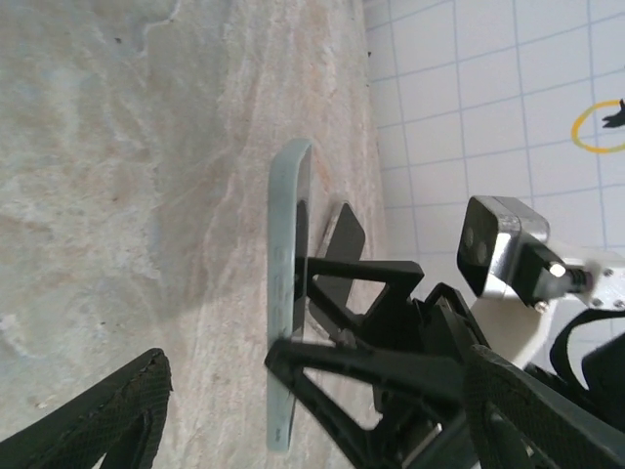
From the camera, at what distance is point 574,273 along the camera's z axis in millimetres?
152

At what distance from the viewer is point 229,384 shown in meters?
0.289

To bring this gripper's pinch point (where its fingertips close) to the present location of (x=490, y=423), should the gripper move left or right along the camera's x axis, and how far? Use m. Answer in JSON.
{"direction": "right", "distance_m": 0.038}

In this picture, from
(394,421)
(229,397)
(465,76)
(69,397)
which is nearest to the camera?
(394,421)

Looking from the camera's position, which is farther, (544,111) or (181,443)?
(544,111)

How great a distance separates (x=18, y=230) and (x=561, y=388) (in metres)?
0.283

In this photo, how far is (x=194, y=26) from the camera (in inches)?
11.09

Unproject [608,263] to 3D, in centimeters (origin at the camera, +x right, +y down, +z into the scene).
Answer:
(11.7, 1.1, 14.9)

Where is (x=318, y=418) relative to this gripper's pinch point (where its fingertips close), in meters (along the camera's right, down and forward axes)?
(0.002, 0.044, 0.065)

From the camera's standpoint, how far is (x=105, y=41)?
22.2cm

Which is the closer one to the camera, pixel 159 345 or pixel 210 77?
pixel 159 345

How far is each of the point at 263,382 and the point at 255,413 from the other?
0.082 ft

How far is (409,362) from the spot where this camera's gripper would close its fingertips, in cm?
7.3

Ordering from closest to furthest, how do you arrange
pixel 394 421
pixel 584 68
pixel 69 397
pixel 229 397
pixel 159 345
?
pixel 394 421
pixel 69 397
pixel 159 345
pixel 229 397
pixel 584 68

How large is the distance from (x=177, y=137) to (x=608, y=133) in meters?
0.537

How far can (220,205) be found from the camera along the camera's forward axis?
293 mm

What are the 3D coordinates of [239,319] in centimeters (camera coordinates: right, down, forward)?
(-5.7, 6.5, 30.4)

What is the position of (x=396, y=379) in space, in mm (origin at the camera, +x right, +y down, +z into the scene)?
(33, 55, 147)

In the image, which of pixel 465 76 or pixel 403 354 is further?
pixel 465 76

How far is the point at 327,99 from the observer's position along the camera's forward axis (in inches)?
17.81

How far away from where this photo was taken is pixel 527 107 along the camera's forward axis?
53.5 cm

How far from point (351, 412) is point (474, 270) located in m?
0.337

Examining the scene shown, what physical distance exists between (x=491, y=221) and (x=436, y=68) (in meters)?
0.501

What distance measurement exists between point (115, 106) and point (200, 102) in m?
0.070

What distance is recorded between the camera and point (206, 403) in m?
0.270

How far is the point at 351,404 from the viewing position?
0.459 metres

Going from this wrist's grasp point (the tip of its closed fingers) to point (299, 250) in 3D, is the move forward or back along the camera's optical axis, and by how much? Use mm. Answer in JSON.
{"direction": "forward", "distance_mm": 63}
